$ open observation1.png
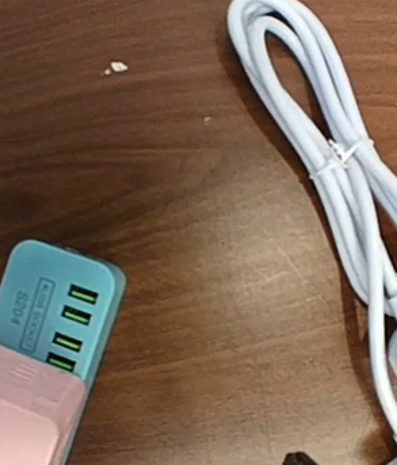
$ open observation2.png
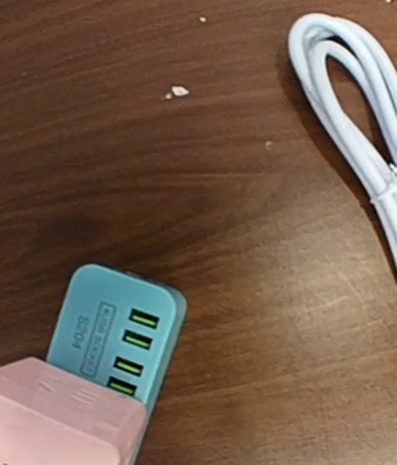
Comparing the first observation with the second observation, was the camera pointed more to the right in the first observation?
Yes.
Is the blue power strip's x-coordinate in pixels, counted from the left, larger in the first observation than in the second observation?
No.
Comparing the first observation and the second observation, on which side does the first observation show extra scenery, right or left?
Right.
